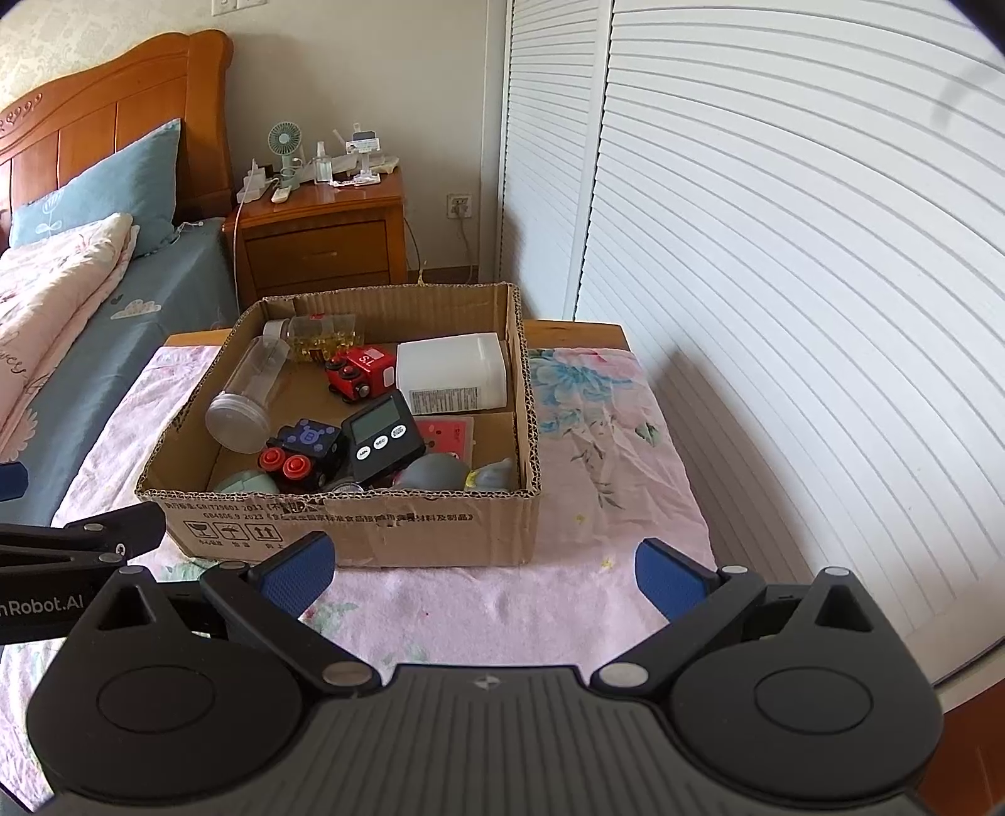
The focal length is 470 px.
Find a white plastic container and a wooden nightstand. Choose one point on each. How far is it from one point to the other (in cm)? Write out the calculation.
White plastic container: at (445, 375), depth ≈ 34.3 cm
Wooden nightstand: at (326, 236), depth ≈ 107.5 cm
Offset in the image plane ≈ 59.1 cm
Depth offset = 107.5 − 34.3 = 73.2 cm
Straight-line distance = √(offset in the image plane² + depth offset²) = √(59.1² + 73.2²) = 94.1 cm
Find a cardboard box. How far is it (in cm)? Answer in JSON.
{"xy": [375, 528], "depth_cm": 25.4}
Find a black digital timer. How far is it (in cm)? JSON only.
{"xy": [385, 440], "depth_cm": 30.8}
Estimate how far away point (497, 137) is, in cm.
130.0
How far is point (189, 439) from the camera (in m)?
0.299
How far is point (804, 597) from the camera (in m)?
0.070
